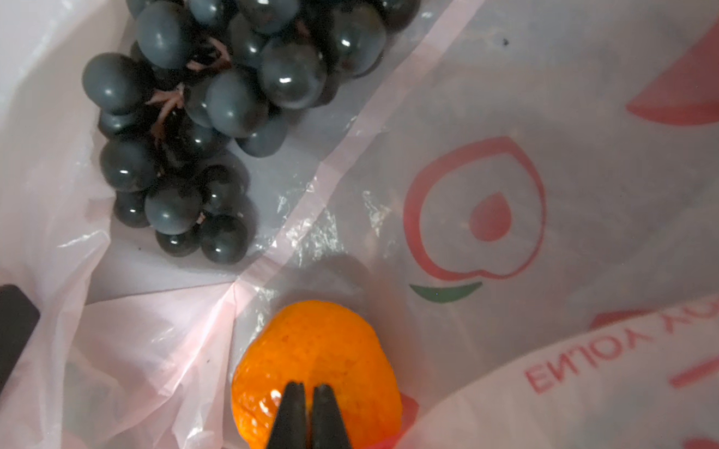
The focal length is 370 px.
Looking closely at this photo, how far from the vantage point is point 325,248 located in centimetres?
14.2

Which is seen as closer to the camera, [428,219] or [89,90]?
[89,90]

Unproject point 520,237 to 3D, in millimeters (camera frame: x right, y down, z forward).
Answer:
(55, 4, 136)

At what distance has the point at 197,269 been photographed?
14.8cm

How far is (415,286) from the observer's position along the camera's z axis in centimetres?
14.1

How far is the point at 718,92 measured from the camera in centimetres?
12.7

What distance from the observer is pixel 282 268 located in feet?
0.474

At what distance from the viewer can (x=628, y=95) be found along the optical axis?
0.129 metres

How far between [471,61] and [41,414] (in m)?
0.179

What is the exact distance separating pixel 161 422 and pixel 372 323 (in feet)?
0.330

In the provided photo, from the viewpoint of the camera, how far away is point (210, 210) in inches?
5.17

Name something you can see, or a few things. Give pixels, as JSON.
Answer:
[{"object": "bagged orange", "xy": [315, 350]}]

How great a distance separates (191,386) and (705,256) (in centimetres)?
18.8

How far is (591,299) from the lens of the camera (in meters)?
0.137

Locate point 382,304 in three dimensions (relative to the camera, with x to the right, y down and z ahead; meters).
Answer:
(0.008, 0.028, 0.143)

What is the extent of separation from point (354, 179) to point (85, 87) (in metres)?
0.093

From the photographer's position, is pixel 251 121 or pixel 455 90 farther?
pixel 455 90
